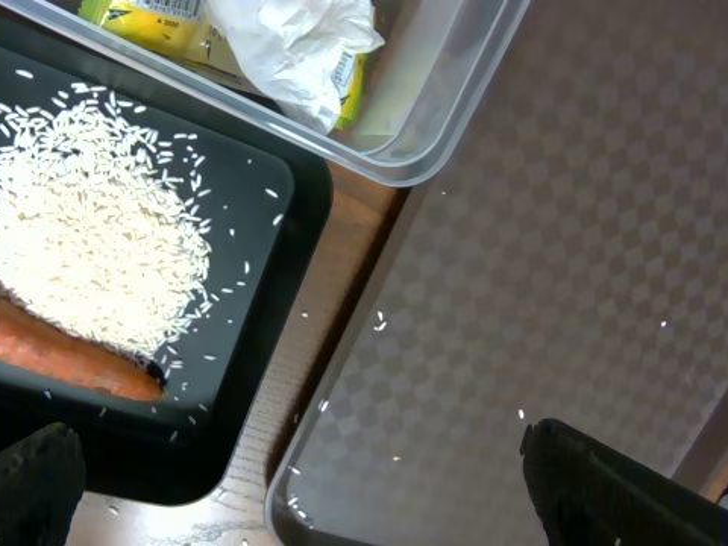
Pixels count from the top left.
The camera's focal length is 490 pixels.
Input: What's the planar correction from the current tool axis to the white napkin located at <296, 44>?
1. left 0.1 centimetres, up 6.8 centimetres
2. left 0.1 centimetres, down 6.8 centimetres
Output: 1
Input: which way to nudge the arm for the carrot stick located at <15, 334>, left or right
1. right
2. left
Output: 2
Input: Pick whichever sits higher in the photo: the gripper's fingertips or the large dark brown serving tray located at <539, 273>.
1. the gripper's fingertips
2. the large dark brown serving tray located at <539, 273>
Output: 2
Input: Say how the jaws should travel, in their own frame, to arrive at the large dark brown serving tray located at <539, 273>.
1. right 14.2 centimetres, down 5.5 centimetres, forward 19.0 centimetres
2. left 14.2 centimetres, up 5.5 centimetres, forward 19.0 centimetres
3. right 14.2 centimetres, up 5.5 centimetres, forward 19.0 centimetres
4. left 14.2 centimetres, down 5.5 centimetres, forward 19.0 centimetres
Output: 1
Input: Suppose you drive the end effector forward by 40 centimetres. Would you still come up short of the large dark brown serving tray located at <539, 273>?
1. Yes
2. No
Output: 2
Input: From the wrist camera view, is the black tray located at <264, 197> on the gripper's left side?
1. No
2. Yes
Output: 2
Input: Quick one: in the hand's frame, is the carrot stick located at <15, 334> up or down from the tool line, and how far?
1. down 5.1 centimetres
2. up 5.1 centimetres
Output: 1
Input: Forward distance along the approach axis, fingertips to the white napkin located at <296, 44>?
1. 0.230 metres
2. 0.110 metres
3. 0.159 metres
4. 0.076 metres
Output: 3
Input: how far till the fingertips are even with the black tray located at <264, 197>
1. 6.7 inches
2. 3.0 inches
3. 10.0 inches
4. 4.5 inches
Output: 1
